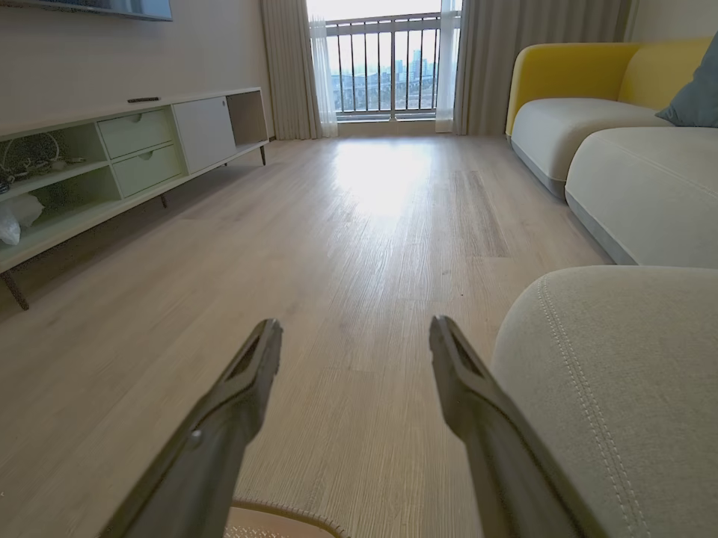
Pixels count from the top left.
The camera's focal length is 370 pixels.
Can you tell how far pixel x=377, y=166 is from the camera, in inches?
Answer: It's about 96.5 inches away.
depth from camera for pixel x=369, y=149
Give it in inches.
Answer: The depth is 114.1 inches.
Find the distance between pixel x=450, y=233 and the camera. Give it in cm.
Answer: About 143.4 centimeters from the camera.
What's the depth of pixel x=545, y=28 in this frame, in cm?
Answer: About 287.0 centimeters from the camera.
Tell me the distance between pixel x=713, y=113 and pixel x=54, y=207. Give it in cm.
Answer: Around 238.9 centimeters.
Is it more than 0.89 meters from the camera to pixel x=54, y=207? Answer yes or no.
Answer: Yes.
